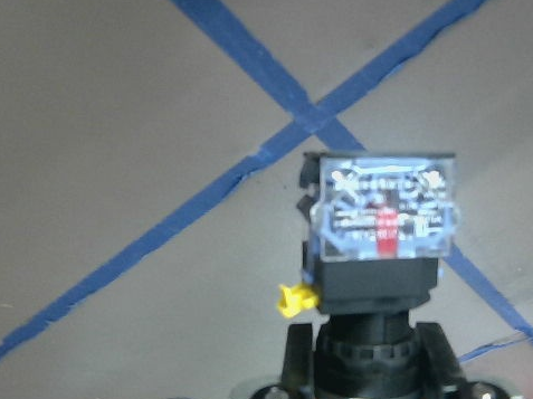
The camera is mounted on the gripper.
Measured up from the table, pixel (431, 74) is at 0mm.
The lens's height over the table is 148mm.
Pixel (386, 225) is 75mm above the table.
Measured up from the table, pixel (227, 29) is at 0mm.
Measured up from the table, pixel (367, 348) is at 90mm.
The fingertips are 75mm off the table.
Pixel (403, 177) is 69mm above the table.
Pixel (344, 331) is 85mm above the table.
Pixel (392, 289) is 84mm above the table.
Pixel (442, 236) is 77mm above the table.
